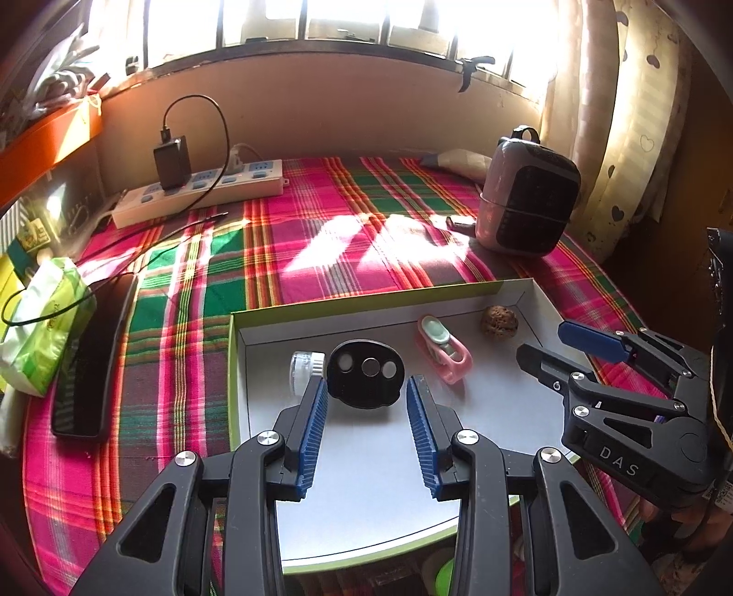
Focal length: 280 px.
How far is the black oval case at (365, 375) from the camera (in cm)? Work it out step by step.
Actual size ≈ 4.2 cm
Opposite edges: (365, 339), (365, 408)
Apparent size = 408 - 339 = 69 px
Distance = focal length · actual size / apparent size = 280 · 4.2 / 69 = 17.0 cm
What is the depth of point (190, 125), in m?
0.332
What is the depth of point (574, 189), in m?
0.225
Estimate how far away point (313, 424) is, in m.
0.089
